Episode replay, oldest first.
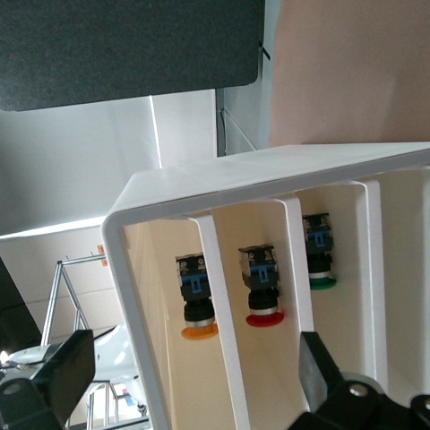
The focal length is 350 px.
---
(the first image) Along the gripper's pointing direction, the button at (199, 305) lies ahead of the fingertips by 15.9 centimetres.
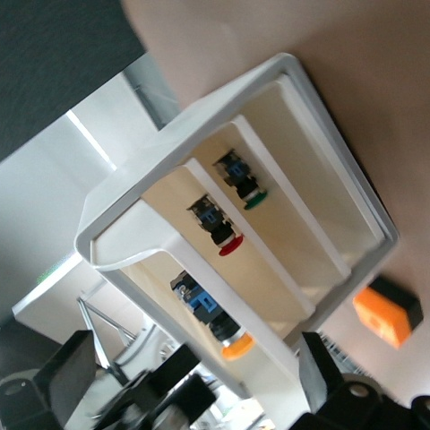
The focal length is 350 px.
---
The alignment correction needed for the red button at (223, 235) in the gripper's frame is 1.6 centimetres right and 1.6 centimetres up.
